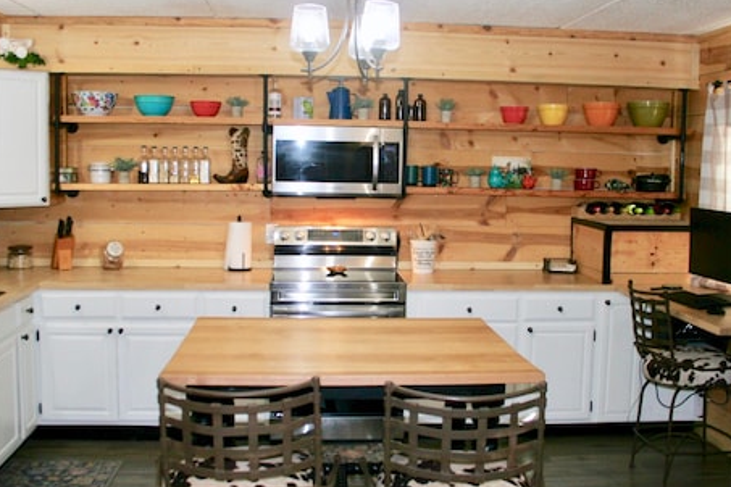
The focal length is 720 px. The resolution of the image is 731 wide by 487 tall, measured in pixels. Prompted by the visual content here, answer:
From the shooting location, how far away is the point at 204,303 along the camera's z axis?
4038 mm

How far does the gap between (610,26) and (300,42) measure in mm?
2577

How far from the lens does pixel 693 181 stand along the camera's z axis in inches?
178

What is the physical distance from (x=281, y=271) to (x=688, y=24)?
2.81 meters

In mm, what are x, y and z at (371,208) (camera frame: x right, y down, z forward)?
(42, -223, 4622)

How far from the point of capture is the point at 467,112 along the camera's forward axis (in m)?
4.64

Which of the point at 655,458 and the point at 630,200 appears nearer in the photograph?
the point at 655,458

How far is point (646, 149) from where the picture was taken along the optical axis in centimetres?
473

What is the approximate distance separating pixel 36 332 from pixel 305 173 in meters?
1.72

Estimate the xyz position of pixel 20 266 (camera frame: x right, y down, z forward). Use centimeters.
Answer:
(-209, 14, 442)

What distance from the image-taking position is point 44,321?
13.0ft

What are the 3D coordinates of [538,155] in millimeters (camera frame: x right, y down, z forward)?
(1130, -576, 4703)

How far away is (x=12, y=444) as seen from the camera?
3.65 metres

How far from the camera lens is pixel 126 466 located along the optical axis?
3719mm

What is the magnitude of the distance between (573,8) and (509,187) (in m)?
1.14

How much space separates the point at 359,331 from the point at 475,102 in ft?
7.43

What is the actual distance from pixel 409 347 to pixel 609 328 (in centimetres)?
197

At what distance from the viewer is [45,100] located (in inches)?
164

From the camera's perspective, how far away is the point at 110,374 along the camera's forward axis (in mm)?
4031
